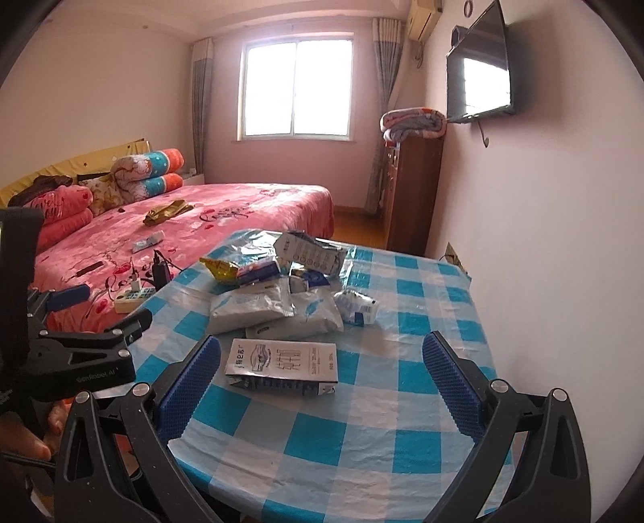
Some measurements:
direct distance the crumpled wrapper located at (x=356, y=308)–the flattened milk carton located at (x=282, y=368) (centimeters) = 16.1
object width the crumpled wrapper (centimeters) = 7.1
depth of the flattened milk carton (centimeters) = 26.3
